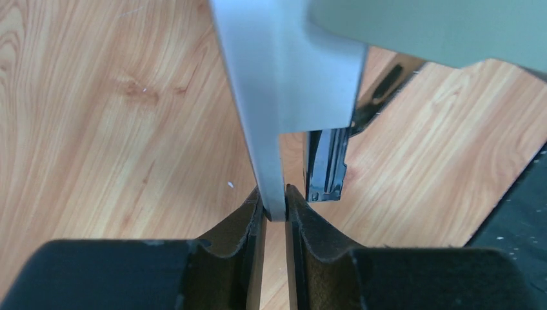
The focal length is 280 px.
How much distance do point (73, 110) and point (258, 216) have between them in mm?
193

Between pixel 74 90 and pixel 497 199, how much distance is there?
1.107 feet

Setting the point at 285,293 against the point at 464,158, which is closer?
the point at 464,158

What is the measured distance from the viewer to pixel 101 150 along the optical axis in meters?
0.214

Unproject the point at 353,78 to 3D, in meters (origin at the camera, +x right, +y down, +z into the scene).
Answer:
(0.016, -0.017, 0.060)

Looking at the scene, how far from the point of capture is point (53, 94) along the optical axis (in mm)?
206

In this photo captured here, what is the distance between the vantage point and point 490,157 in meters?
0.213

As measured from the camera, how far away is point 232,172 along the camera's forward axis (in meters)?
0.217

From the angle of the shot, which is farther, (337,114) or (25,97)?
(25,97)

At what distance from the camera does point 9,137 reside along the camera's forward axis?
213mm

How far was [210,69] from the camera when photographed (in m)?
0.202

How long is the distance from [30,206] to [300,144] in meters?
0.224

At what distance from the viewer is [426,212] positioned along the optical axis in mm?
222

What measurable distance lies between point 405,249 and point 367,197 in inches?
7.73

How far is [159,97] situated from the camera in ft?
0.676

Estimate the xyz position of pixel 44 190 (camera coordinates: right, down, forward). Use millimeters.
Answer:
(-188, 27, 221)
